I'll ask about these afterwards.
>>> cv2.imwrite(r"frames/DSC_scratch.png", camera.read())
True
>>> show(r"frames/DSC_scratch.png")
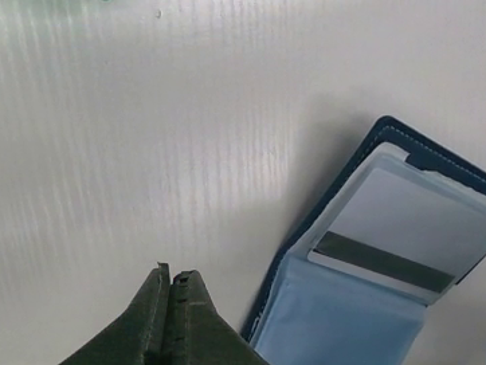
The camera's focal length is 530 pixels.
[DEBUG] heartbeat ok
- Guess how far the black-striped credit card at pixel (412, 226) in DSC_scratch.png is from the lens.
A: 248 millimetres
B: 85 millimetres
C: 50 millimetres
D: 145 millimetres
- A
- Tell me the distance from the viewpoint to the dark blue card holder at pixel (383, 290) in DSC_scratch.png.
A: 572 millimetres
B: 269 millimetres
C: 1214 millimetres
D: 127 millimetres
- B
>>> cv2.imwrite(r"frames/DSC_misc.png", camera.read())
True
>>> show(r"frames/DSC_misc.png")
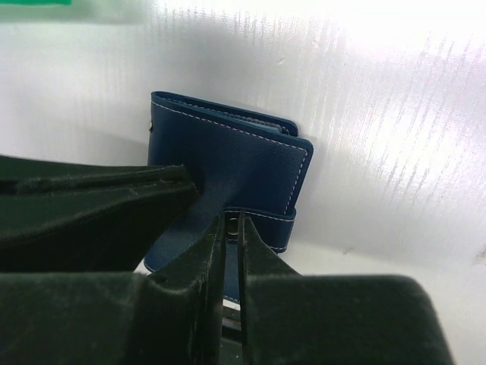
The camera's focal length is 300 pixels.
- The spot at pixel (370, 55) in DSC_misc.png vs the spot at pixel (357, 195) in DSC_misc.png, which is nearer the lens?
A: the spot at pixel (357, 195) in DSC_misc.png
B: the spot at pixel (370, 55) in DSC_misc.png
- B
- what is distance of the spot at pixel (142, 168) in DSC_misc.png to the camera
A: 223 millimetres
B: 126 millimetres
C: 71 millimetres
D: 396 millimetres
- B
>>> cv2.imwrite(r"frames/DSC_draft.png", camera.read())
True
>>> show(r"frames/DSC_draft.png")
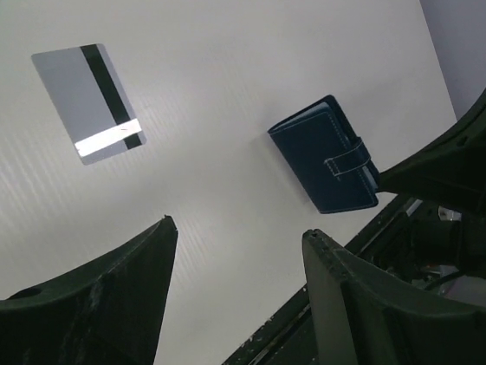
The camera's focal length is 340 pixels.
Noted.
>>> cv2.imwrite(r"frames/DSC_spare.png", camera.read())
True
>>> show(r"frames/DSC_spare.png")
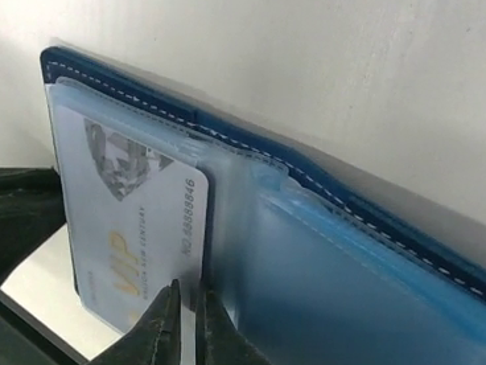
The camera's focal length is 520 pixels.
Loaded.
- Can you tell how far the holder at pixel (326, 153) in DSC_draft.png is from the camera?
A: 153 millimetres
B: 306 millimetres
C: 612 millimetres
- B
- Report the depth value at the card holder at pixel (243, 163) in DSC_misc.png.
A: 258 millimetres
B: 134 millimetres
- B
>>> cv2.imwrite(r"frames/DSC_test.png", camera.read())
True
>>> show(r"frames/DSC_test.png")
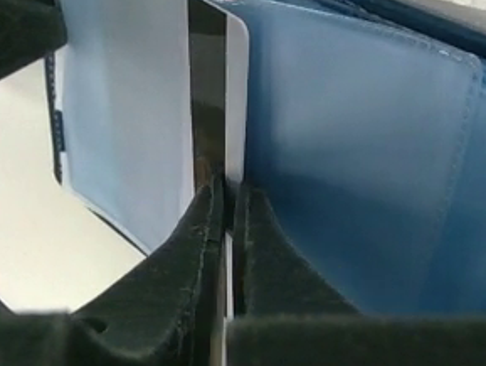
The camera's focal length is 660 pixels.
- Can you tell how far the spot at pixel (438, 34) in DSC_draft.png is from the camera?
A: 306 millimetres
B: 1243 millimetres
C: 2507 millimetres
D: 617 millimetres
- D
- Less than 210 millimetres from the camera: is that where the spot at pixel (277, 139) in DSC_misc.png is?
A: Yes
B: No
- A
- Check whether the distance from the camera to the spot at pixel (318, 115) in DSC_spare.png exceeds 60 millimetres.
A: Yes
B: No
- A
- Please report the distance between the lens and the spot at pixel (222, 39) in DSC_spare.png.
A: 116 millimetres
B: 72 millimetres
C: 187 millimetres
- A
